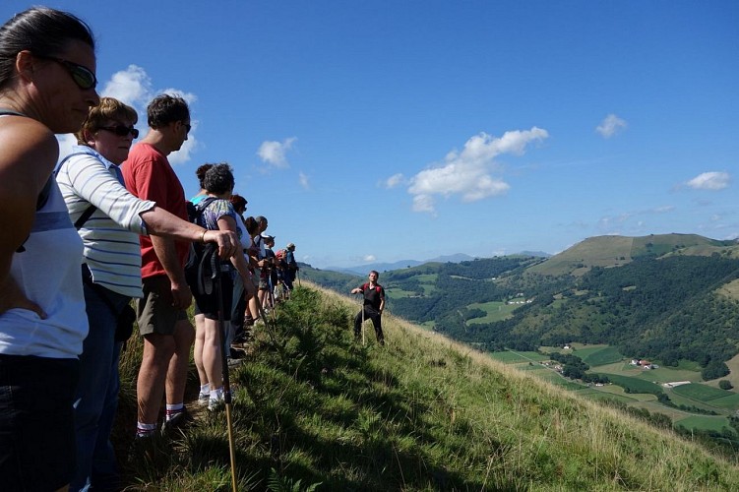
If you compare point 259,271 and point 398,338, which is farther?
point 398,338

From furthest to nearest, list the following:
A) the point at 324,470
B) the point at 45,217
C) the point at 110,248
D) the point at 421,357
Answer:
the point at 421,357
the point at 324,470
the point at 110,248
the point at 45,217

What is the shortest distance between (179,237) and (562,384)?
17794mm

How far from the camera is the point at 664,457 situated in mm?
7312

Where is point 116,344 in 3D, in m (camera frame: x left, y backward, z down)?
(1.27, -2.31, 0.50)

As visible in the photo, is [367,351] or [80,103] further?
[367,351]

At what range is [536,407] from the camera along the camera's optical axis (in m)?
9.33

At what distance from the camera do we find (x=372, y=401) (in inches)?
210

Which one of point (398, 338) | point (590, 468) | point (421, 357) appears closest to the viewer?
point (590, 468)

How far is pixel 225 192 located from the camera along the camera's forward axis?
13.8ft

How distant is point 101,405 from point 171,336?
76 cm

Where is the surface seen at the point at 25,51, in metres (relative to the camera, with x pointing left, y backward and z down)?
(1.00, -1.33, -0.56)

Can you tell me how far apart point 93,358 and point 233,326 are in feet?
11.9

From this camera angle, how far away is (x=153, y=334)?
2.81 metres

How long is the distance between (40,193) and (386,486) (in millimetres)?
3141

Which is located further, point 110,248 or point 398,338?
point 398,338

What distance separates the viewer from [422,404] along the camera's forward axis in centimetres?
602

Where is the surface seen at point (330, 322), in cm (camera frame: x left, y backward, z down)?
(89, -1040, 172)

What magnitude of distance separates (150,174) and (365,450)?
9.06ft

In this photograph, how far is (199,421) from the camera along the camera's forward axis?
3.31 metres

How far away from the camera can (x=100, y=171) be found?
204 cm

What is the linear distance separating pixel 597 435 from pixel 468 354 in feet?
24.4

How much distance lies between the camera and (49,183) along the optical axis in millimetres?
1319
